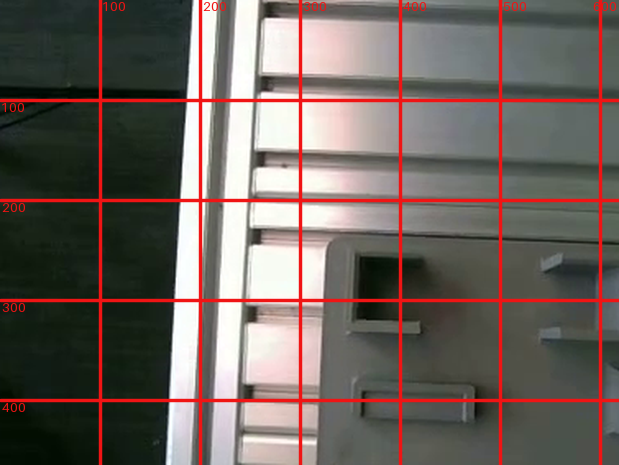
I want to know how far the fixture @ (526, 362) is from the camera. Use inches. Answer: approx. 12.1 inches
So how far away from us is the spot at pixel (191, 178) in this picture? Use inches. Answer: approx. 13.8 inches
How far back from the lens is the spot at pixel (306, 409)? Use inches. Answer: approx. 12.8 inches
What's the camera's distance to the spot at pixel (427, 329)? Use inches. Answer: approx. 12.4 inches
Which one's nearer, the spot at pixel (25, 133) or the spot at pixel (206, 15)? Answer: the spot at pixel (206, 15)
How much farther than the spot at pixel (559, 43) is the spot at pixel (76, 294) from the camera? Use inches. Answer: approx. 36.4 inches
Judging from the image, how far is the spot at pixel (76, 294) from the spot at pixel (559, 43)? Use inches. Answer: approx. 43.4 inches
